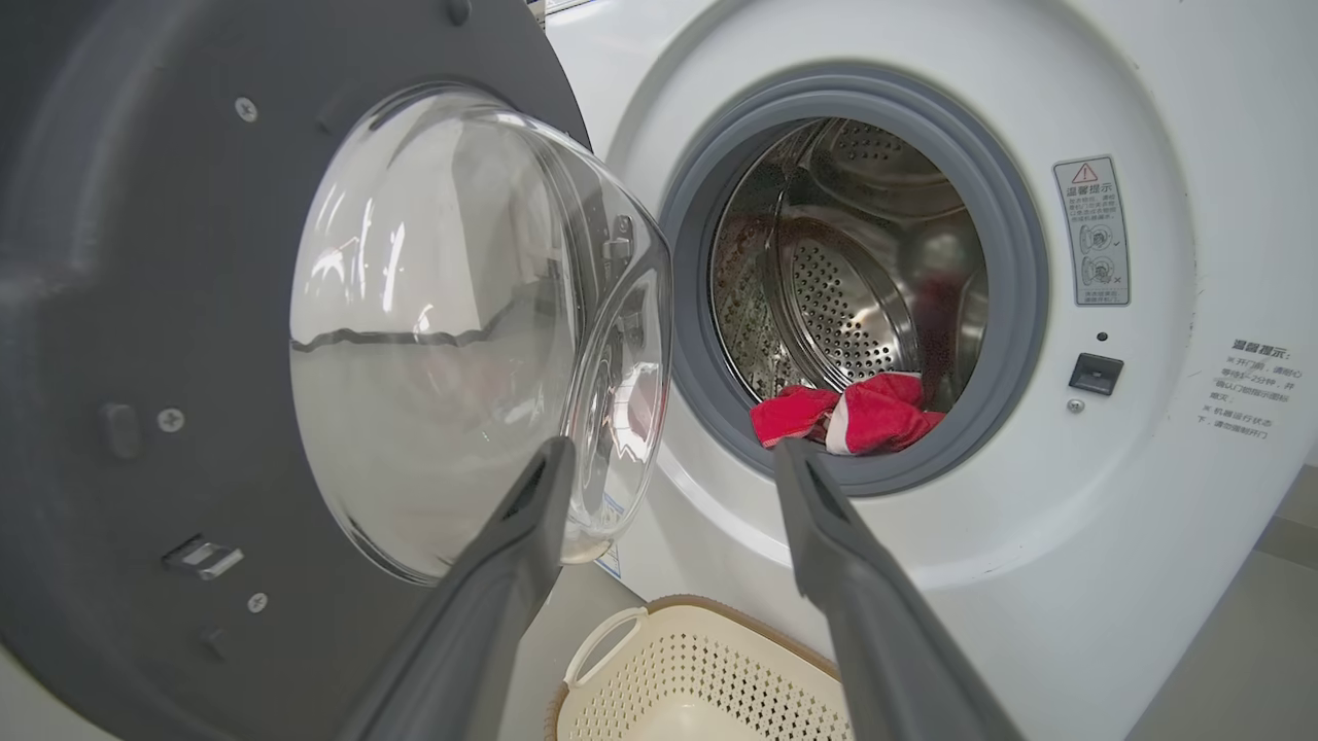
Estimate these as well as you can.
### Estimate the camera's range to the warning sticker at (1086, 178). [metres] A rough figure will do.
Roughly 0.26 metres.

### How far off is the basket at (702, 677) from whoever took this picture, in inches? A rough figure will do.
It's roughly 23 inches from the lens.

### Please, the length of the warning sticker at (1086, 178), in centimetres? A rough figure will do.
Looks like 8 centimetres.

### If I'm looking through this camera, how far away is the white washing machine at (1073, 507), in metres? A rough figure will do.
Approximately 0.31 metres.

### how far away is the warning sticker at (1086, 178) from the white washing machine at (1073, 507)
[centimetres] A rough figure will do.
Roughly 20 centimetres in a straight line.

